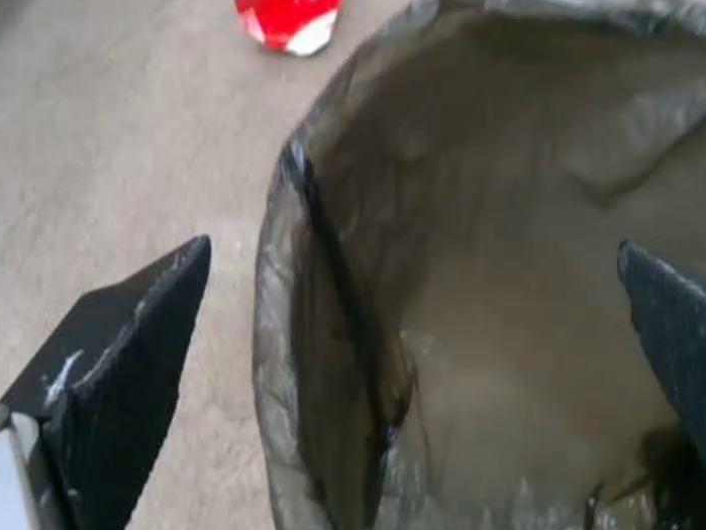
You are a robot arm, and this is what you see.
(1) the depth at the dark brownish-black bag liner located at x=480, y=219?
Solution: Roughly 27.3cm.
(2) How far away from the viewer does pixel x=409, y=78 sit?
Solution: Roughly 19.5cm.
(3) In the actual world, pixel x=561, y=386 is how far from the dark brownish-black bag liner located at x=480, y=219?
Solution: Roughly 10.1cm.
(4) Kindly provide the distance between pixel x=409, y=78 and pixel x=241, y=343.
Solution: Roughly 27.5cm.
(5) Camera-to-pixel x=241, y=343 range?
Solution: Roughly 42.1cm.
